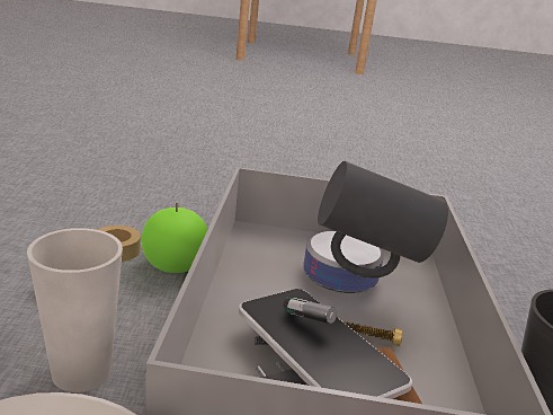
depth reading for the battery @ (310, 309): 0.477 metres.
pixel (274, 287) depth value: 0.594 metres.
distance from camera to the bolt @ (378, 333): 0.525 metres.
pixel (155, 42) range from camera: 1.942 metres.
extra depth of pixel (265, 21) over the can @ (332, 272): 2.236 metres.
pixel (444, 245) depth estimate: 0.658 metres.
